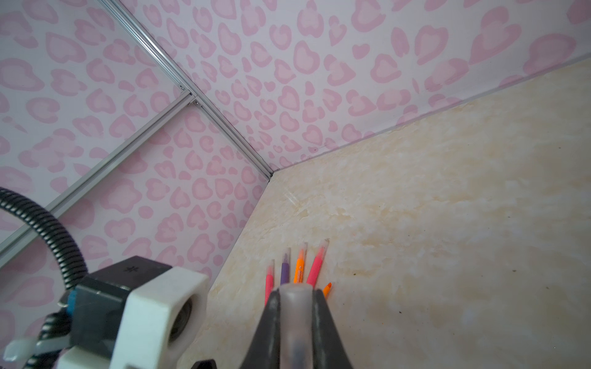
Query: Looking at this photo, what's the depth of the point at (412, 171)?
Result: 39 cm, roughly.
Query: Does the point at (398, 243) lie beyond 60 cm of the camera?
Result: no
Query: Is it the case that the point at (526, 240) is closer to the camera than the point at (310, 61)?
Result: yes
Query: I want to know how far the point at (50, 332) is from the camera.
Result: Around 9 cm.
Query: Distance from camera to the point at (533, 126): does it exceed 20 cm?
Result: yes
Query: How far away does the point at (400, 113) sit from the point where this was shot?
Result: That's 52 cm.
